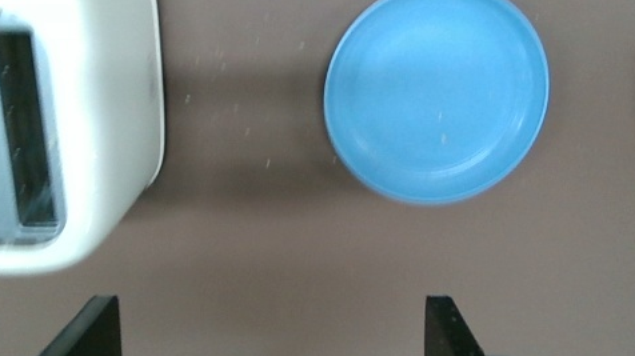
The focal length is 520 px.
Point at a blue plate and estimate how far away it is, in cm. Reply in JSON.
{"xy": [438, 91], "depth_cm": 47.1}
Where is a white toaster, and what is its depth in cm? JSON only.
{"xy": [19, 88], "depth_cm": 33.0}
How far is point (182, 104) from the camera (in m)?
0.473
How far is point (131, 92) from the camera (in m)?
0.379
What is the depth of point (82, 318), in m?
0.134
